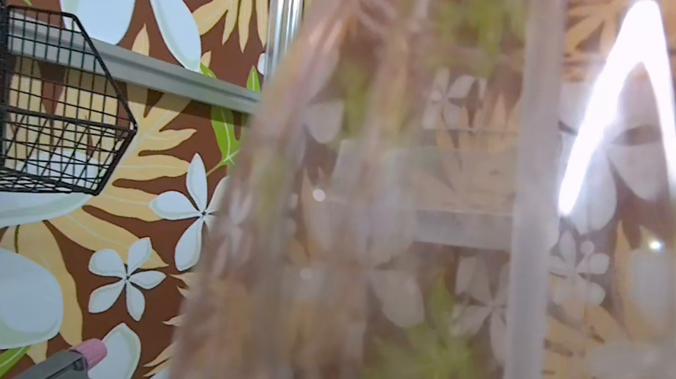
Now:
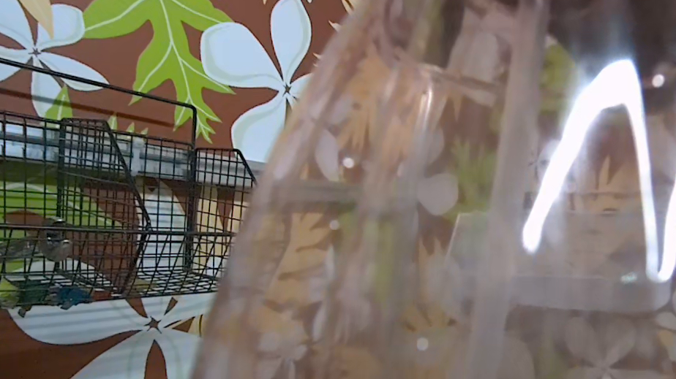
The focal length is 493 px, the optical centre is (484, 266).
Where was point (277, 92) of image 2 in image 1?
out of view
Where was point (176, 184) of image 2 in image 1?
out of view
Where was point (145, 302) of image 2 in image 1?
out of view
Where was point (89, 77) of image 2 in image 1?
out of view
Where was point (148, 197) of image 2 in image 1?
out of view
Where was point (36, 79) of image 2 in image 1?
out of view
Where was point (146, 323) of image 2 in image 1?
out of view
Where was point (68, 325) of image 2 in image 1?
out of view
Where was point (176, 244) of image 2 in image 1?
out of view
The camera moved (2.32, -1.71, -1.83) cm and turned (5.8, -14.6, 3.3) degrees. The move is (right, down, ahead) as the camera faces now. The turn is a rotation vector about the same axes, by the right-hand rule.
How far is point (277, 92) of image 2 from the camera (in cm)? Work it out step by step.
Same point in image 1: out of view, so can't triangulate
Depth ≈ 63.7 cm
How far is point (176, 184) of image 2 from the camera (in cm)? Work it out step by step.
Same point in image 1: out of view, so can't triangulate
Depth ≈ 53.5 cm
